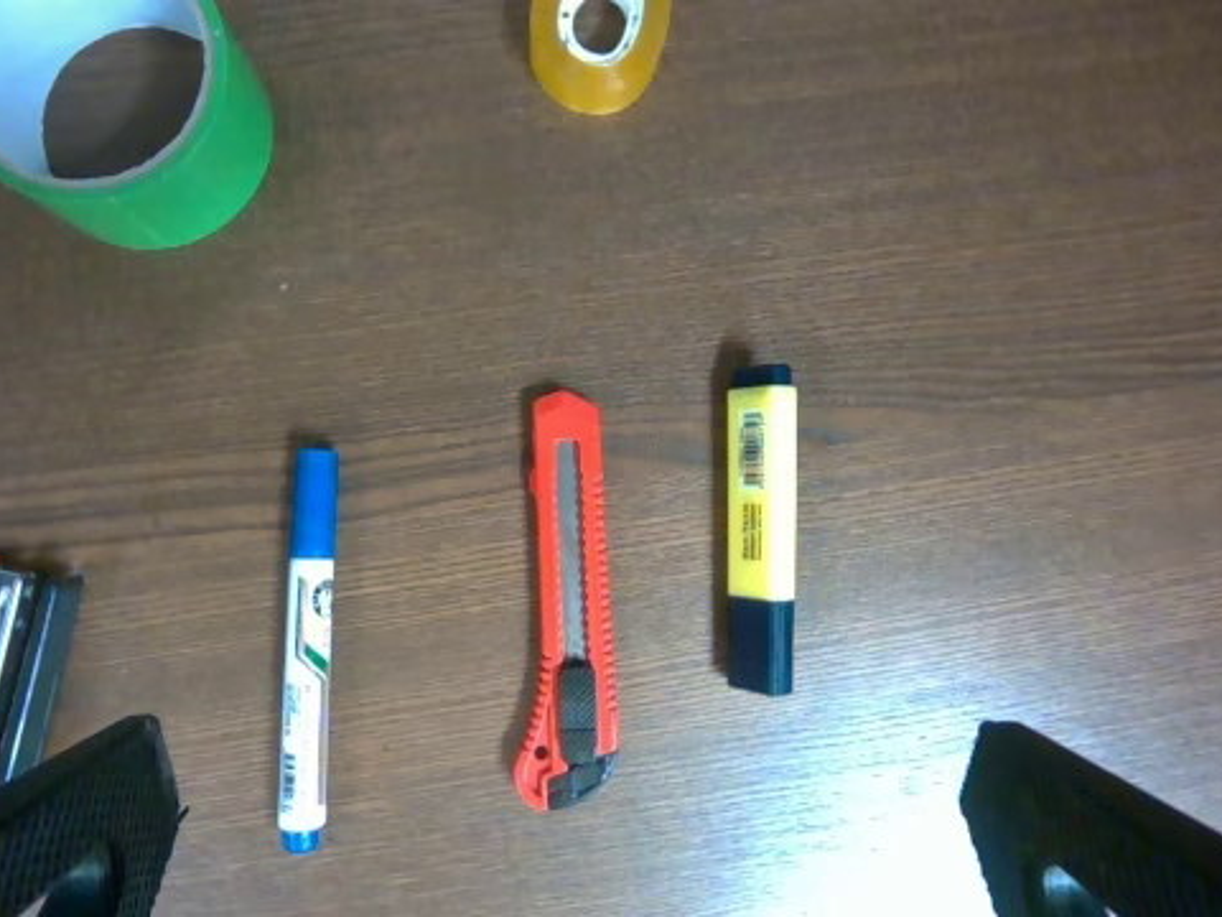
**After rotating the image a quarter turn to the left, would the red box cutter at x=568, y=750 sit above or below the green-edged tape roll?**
Above

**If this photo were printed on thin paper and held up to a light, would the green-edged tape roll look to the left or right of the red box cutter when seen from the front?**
Left

